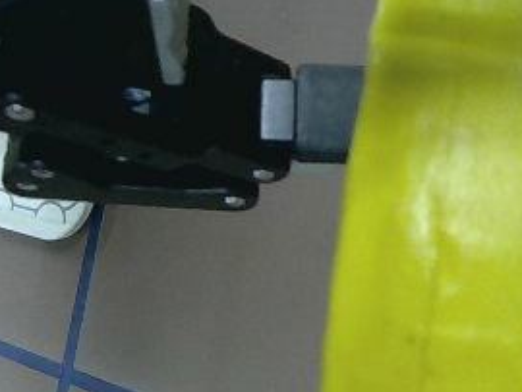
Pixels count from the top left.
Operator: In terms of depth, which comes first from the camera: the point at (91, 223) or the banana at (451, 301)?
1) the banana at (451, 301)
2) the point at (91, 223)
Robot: 1
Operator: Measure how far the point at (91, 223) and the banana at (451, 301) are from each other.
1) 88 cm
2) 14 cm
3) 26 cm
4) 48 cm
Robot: 4
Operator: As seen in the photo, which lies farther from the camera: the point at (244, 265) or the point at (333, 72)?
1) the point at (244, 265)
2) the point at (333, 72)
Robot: 1
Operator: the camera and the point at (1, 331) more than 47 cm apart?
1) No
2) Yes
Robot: 2
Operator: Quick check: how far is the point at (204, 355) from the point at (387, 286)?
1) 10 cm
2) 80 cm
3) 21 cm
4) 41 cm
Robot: 4
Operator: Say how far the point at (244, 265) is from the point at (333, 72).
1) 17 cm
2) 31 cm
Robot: 2
